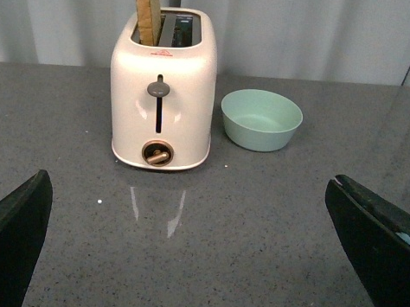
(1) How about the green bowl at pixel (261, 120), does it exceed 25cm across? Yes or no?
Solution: No.
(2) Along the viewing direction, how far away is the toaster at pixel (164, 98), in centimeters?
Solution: Around 38.1cm.
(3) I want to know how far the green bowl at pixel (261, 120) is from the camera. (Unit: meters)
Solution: Around 0.563m.
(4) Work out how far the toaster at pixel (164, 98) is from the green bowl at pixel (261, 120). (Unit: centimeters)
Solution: Around 24.6cm.
